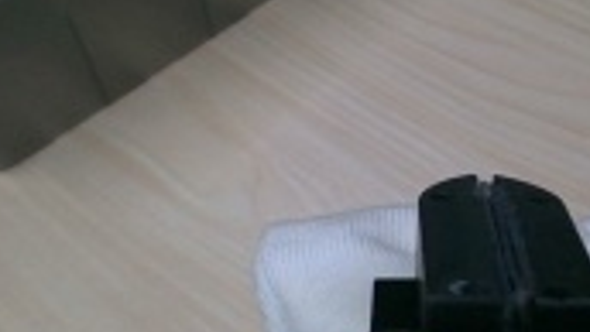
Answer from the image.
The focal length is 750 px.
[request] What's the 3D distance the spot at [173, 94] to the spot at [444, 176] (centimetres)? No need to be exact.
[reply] 13 centimetres.
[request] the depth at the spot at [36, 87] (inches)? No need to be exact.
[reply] 12 inches.
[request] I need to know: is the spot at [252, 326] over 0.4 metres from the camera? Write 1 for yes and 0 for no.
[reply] 0
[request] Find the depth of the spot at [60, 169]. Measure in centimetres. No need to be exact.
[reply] 32 centimetres.
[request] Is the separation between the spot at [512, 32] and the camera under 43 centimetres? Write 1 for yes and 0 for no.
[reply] 1
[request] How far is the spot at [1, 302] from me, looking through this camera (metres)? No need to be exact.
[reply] 0.28 metres.
